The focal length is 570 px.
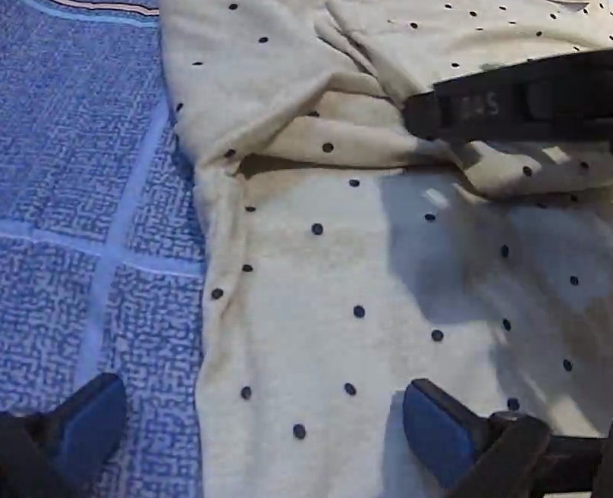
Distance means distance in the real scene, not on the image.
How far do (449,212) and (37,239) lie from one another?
0.14m

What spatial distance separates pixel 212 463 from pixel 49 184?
0.388 ft

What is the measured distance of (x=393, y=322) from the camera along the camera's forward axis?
0.17 meters

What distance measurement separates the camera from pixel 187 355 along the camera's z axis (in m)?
0.16

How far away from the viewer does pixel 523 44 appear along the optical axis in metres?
0.29

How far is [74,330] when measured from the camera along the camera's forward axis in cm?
15.7

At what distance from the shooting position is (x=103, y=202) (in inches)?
7.52

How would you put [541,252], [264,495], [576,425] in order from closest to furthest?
[264,495] < [576,425] < [541,252]

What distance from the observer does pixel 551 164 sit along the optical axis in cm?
20.3

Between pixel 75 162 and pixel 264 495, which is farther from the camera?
pixel 75 162

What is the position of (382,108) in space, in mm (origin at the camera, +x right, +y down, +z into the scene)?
(32, -57, 224)

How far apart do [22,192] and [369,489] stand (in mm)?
153

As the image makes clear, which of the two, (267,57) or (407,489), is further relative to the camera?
(267,57)

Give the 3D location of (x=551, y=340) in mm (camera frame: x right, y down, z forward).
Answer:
(83, 31, 176)

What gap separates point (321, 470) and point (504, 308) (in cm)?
8.4

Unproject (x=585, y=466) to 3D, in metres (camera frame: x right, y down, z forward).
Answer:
(0.051, 0.039, 0.087)

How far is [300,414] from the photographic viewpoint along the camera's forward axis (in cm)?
14.8

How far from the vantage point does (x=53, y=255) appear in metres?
0.17

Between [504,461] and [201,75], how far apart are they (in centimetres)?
18.5

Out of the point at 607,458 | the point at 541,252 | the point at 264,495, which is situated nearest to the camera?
the point at 607,458

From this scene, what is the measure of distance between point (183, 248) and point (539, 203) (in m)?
0.14

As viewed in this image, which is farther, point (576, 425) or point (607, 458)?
point (576, 425)

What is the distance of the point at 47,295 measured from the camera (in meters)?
0.16
